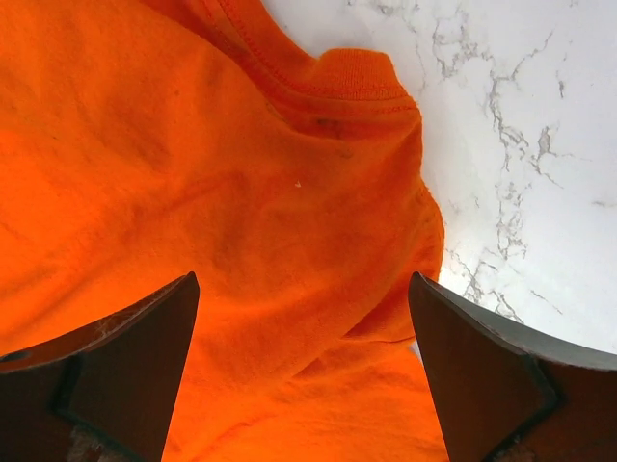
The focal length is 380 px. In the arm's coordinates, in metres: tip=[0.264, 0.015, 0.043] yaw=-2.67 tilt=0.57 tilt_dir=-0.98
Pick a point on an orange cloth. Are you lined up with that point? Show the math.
Orange cloth: pixel (176, 141)
Spot straight below the gripper: (306, 258)
Error right in the picture ~ -0.057 m
Error up in the picture ~ 0.053 m
Picture right, in the arm's axes = (cos(yaw), sin(yaw)) = (cos(-2.67), sin(-2.67)) = (-0.891, -0.454)
Picture up, in the arm's axes = (-sin(yaw), cos(yaw)) = (0.454, -0.891)
Move = error right * picture right + error up * picture up = -0.057 * (-0.891, -0.454) + 0.053 * (0.454, -0.891) = (0.075, -0.021) m
Target = tip + move = (0.264, 0.015) + (0.075, -0.021) = (0.339, -0.006) m
Distance to move = sqrt(0.075**2 + (-0.021)**2) = 0.078 m
Lined up (within 0.02 m)? 0.078 >= 0.02, so no
